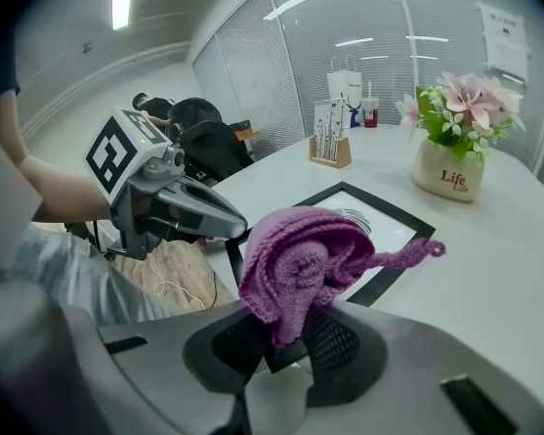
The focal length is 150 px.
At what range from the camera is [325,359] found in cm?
6.4

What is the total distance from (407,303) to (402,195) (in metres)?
0.173

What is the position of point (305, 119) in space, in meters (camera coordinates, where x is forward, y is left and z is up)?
(1.507, -0.358, 1.129)

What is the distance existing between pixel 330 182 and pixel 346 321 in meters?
0.246

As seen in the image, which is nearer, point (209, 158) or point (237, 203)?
point (237, 203)

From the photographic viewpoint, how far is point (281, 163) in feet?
1.343

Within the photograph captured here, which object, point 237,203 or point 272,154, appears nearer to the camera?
point 237,203

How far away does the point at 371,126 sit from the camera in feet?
1.883

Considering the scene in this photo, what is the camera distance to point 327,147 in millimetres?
313

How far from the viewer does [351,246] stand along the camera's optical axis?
0.077 meters

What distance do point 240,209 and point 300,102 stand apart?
174.0 cm

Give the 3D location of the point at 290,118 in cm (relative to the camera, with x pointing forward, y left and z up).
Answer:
(161.7, -20.4, 120.6)

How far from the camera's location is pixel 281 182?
1.022ft

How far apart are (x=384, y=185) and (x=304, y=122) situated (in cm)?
170.3

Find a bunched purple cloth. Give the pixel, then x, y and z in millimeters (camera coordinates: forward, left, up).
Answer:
(301, 269), at (70, -14, -26)

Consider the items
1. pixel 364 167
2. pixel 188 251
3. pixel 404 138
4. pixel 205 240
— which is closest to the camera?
pixel 205 240

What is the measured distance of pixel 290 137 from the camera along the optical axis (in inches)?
70.60

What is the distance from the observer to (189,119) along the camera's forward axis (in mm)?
521
